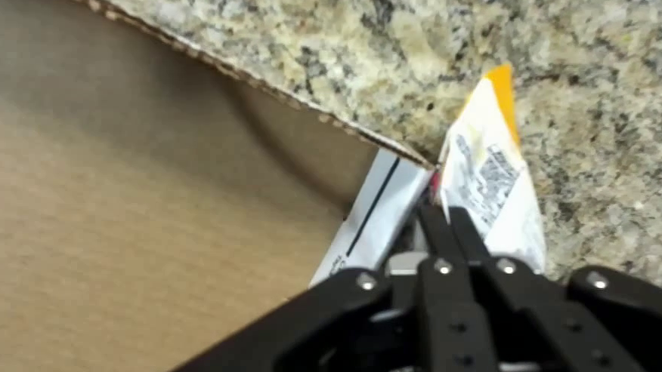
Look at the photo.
Depth to the surface at (23, 244), please. No need to be exact.
Answer: 216 mm
More than 170 mm between the camera and the surface at (356, 52)?
Answer: yes
How far from the camera would you say the surface at (591, 323) is? No need to be exact.
Answer: 98 mm
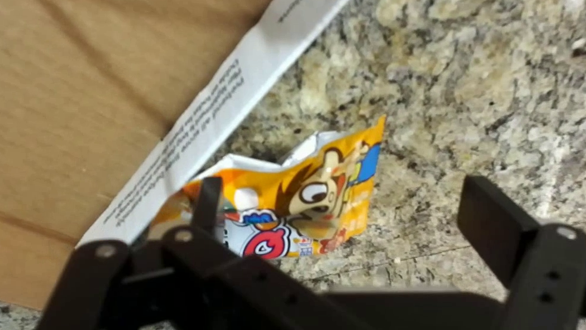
Depth to the surface at (154, 123), please. No need to be exact.
Answer: 186 mm
More than 50 mm between the camera and the surface at (139, 273)?
Answer: yes
How far from the camera would you say the surface at (473, 3) is? No need to be exact.
Answer: 175 mm
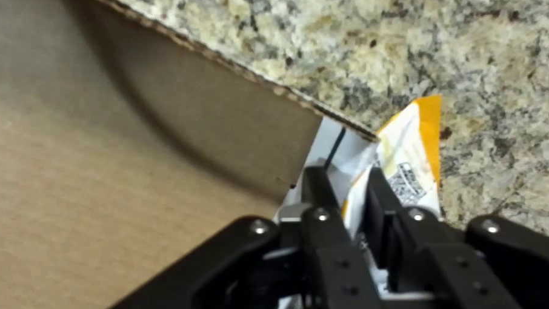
Depth to the surface at (276, 42), please. No need to be exact.
Answer: 178 mm
More than 70 mm between the camera and the surface at (190, 10)?
Answer: yes
How far from the camera would you say the surface at (506, 56) is? No need to be exact.
Answer: 202 mm
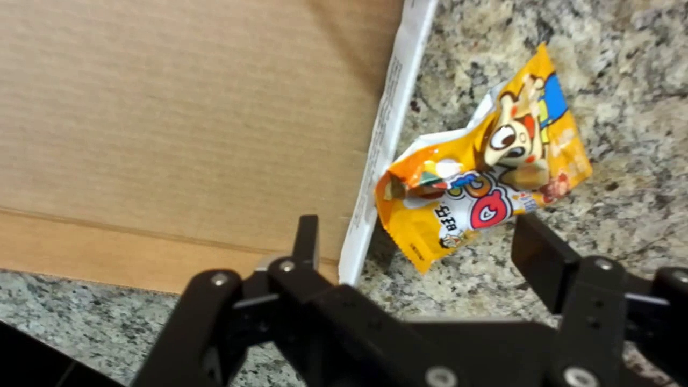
Depth to the surface at (122, 267), please. No need to be exact.
Answer: 258 mm
More than 300 mm between the camera and the surface at (259, 111)?
Answer: no
How far from the camera would you say the surface at (508, 332) is? No need to be exact.
Answer: 92 mm
